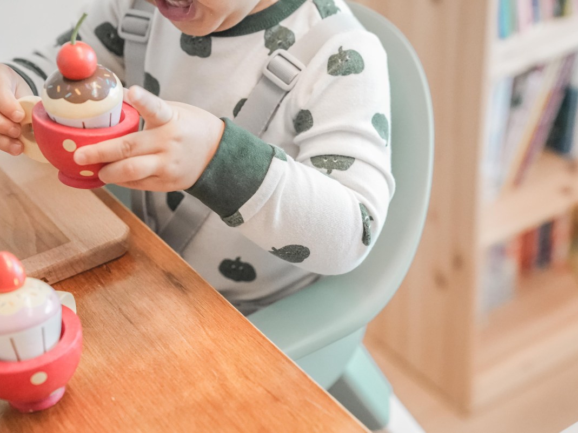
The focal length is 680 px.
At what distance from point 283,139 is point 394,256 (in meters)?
0.17

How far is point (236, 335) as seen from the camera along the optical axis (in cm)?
48

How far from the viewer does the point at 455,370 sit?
4.66 ft

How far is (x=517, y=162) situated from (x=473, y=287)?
27 centimetres

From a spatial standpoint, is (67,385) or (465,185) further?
(465,185)

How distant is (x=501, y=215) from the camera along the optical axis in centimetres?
133

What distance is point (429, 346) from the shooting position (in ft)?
4.81

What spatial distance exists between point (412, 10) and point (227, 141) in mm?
740

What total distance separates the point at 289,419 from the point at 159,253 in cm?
21

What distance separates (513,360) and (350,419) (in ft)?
3.85

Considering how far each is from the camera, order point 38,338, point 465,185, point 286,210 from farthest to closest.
point 465,185 > point 286,210 > point 38,338

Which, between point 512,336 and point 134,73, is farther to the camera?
point 512,336

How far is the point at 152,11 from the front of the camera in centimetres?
82

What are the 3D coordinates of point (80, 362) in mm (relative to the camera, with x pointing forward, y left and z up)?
(462, 141, -99)

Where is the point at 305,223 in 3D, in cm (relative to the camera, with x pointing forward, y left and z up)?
(62, -1, -1)

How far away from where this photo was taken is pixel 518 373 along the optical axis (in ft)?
4.88

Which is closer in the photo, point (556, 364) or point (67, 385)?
point (67, 385)

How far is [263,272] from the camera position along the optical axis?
786 mm

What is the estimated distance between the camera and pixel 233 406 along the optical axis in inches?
16.8

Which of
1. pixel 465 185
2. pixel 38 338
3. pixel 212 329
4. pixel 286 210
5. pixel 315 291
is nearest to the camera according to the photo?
pixel 38 338

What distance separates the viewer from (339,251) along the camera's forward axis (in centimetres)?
65

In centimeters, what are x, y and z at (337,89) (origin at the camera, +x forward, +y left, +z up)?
(67, -5, 13)

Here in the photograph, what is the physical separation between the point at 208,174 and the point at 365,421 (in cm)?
49
